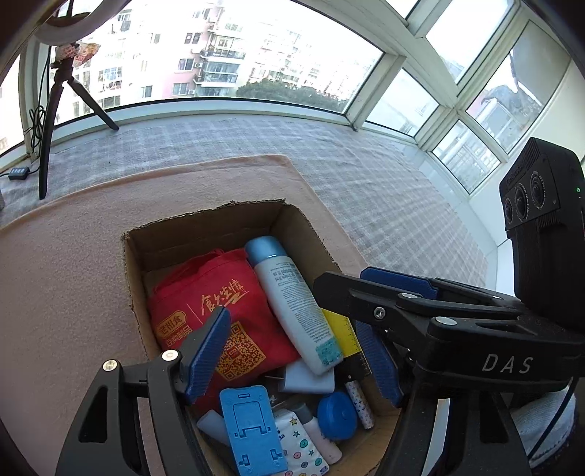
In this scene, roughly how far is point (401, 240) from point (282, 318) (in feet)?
1.051

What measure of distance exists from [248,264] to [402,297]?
0.460 ft

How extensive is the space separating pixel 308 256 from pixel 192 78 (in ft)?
1.465

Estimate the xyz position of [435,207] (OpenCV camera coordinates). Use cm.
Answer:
(45.8, -13.8, 61.5)

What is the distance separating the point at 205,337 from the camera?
0.280ft

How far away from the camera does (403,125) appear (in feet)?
3.016

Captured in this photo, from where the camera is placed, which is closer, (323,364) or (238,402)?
(238,402)

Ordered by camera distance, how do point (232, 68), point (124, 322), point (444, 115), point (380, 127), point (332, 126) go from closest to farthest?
point (124, 322) → point (232, 68) → point (332, 126) → point (380, 127) → point (444, 115)

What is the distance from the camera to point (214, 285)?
0.164 m

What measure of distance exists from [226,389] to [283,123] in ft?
1.798

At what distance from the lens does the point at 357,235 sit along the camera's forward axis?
355 millimetres

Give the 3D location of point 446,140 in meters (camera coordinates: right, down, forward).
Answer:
(0.930, -0.664, 1.014)

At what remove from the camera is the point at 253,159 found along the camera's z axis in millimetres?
353

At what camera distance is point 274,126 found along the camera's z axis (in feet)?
1.532

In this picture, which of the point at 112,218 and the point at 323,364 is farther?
the point at 112,218

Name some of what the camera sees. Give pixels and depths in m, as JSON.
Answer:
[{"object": "red bag", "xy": [215, 278], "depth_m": 0.168}, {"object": "cardboard box", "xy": [227, 223], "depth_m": 0.209}, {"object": "blue stand", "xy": [252, 428], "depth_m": 0.123}]

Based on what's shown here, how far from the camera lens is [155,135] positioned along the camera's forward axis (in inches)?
12.07

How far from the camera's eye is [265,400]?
0.141 meters
